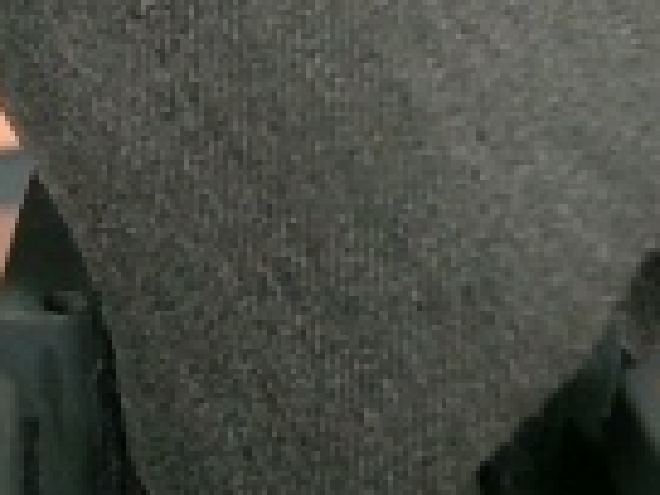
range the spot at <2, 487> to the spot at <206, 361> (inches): 0.6
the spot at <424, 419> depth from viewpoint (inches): 2.8
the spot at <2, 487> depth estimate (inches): 2.4
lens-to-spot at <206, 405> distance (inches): 2.8
